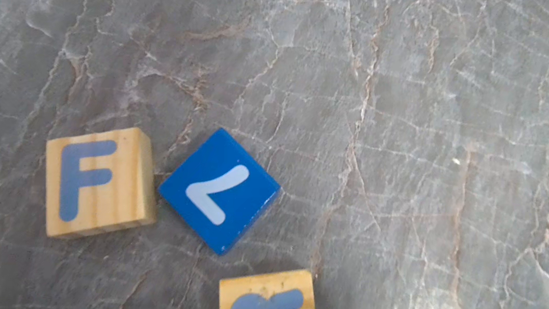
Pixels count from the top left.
How wide is the blue cube from the gripper's point of view? Tell me briefly.
The real-world width of the blue cube is close to 29 mm.
